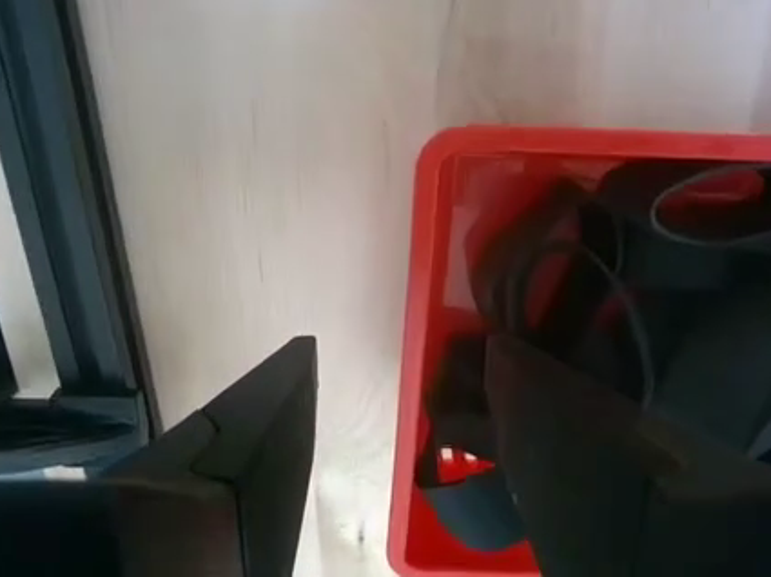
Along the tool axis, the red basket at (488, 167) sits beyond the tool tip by 3 inches.
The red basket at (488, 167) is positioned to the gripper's right.
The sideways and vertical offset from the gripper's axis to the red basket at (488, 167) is 1 inch right and 1 inch up.
